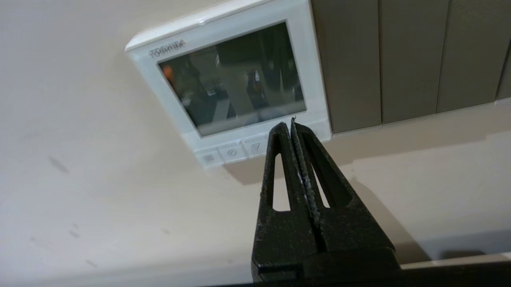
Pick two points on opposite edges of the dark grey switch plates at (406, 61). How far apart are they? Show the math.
Actual size: about 2.9 cm
Edges: (380, 61), (441, 61)
Size in the image = 441 - 380 = 61 px
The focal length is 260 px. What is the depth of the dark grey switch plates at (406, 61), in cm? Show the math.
Depth = focal length * actual size / size in the image = 260 * 2.9 / 61 = 12.4 cm
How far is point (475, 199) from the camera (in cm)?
21.7
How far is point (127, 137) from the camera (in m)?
0.172
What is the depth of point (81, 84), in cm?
14.6
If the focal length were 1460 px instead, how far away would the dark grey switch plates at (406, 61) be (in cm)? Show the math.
Depth = focal length * actual size / size in the image = 1460 * 2.9 / 61 = 69.4 cm
